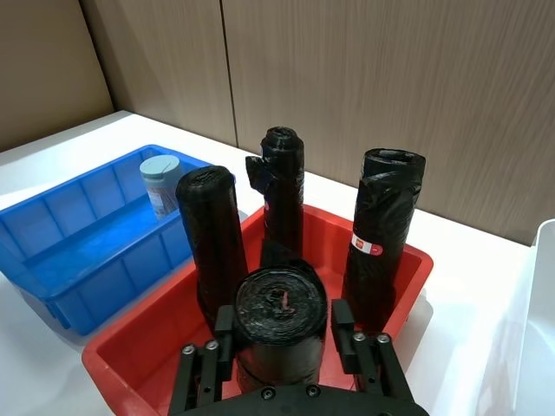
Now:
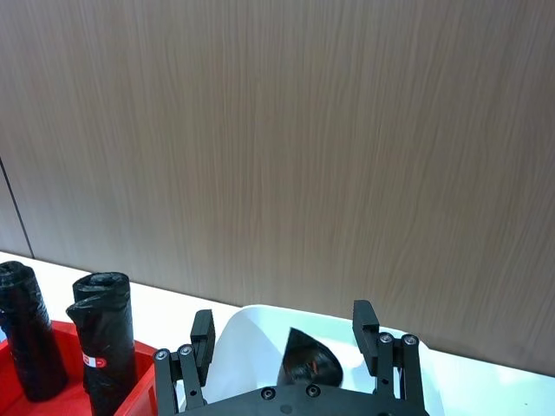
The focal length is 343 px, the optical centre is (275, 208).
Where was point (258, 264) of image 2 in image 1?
[523, 177]
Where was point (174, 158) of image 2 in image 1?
[446, 25]
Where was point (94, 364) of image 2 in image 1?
[368, 250]
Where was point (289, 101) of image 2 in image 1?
out of view
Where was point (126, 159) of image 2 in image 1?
[373, 31]
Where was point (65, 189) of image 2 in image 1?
[287, 71]
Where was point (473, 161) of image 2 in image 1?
out of view
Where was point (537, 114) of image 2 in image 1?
out of view
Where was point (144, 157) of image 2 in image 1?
[400, 26]
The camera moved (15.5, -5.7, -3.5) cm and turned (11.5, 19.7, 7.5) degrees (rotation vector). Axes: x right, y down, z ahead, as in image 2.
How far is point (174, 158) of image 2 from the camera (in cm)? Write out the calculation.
Match in image 1: (446, 25)
Lens distortion: small
With the camera's turn undone = (446, 25) rotated by (-11.5, -19.7, -7.5) degrees = (292, 107)
Disparity in x = 292 - 174 = 118 px
Pixels from centre = 292 - 275 = 17 px
Depth = (focal length · move right - pixels from centre · move ahead) / disparity = (343 · 15.5 - 17 · (-3.5)) / 118 = (5316.5 - (-59.5)) / 118 = 5376 / 118 = 45.6 cm
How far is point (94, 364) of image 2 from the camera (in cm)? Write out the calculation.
Match in image 1: (368, 250)
Lens distortion: small
With the camera's turn undone = (368, 250) rotated by (-11.5, -19.7, -7.5) degrees = (258, 315)
Disparity in x = 258 - 94 = 164 px
Pixels from centre = 258 - 275 = -17 px
Depth = (focal length · move right - pixels from centre · move ahead) / disparity = (343 · 15.5 - (-17) · (-3.5)) / 164 = (5316.5 - 59.5) / 164 = 5257 / 164 = 32.1 cm
